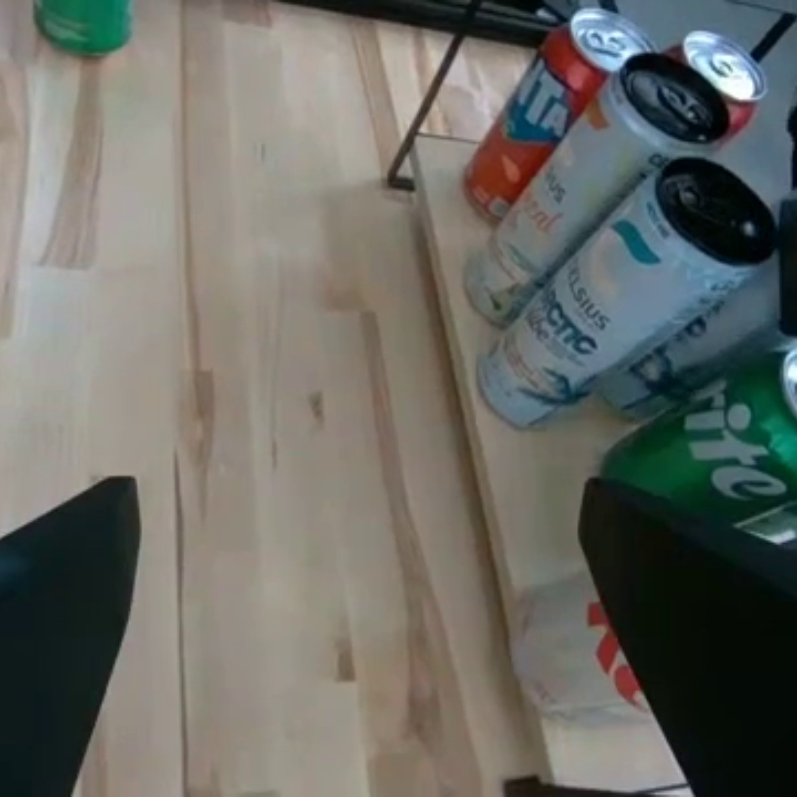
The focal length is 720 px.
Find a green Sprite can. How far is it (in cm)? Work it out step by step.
Position in the image: (775, 432)
Edge pixels: (716, 383), (778, 507)
Apparent size = √((778 - 716)² + (507 - 383)²) = 139 px
Actual size ≈ 6.0 cm
Depth = focal length · actual size / apparent size = 720 · 6.0 / 139 = 31.1 cm
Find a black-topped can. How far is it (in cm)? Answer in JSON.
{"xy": [654, 120], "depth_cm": 30.6}
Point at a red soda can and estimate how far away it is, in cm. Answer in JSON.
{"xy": [707, 52], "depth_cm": 39.8}
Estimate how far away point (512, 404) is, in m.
0.38
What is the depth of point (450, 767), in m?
0.35
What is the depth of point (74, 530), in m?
0.08
